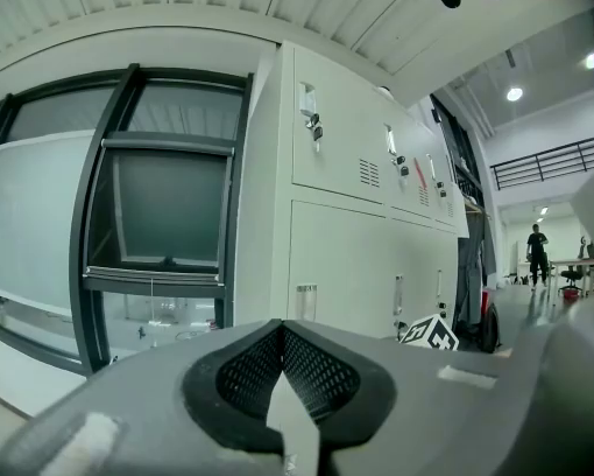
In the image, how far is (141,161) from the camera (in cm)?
78.4

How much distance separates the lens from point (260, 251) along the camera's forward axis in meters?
0.346

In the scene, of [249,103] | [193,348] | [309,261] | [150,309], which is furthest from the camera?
[249,103]

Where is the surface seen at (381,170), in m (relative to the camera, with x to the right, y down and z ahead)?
(0.222, -0.172, 0.425)

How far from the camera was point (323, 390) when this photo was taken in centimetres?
7.0

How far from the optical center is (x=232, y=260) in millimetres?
903

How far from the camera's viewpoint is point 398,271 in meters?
0.432

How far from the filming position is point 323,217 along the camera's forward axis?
1.077ft

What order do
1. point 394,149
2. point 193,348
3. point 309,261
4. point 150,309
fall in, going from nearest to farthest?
point 193,348
point 309,261
point 394,149
point 150,309

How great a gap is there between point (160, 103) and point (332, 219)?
4.902 ft

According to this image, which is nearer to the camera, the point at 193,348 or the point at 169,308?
the point at 193,348

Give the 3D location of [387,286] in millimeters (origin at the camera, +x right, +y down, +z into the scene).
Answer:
(223, 118, 406)

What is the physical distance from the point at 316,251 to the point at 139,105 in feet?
5.223

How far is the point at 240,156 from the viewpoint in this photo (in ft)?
3.200

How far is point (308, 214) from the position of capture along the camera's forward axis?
1.029 feet

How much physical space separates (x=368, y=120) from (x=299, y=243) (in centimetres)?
40.8

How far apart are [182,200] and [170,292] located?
0.536 metres

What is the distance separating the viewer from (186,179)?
2.980 feet

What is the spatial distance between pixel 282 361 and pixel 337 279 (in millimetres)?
250

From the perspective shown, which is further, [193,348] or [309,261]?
[309,261]

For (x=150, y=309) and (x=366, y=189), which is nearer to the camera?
(x=366, y=189)

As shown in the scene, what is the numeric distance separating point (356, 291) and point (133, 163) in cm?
131.7

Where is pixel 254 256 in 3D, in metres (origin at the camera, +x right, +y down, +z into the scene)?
(-0.096, 0.041, 0.390)
